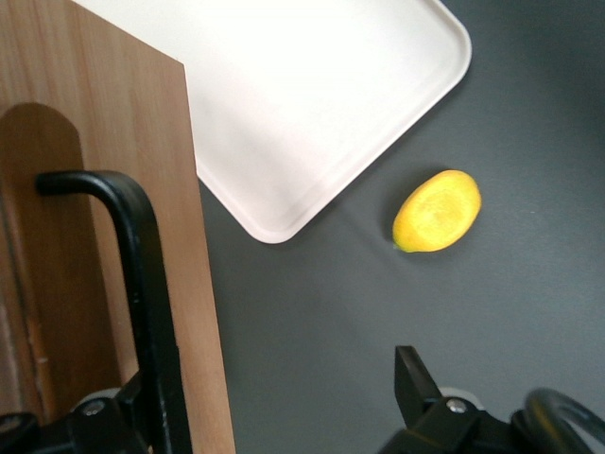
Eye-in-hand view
distant one of the lemon, the point at (x=114, y=286) - the lemon
the point at (x=322, y=88) camera distance - 0.350 m
handle pixel - (x=143, y=285)
